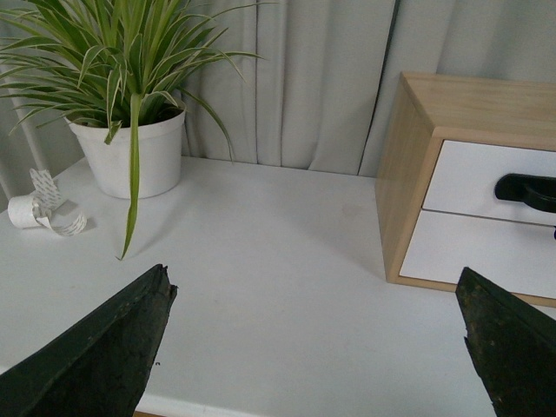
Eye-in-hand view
Input: Horizontal alignment with the handle requires moving which way, left or right?
Output: Right
Input: How far forward along the gripper's pointing direction does the handle sit relative to the gripper's fingertips, in inches? A rough figure will do. Write numbers in words.
Output: Eight inches
Input: Would the gripper still be short of the drawer at (470, 168) after advancing 20 inches in the direction it points?
Output: No
Input: You're trying to reach the drawer at (470, 168). Move left or right?
Output: Right
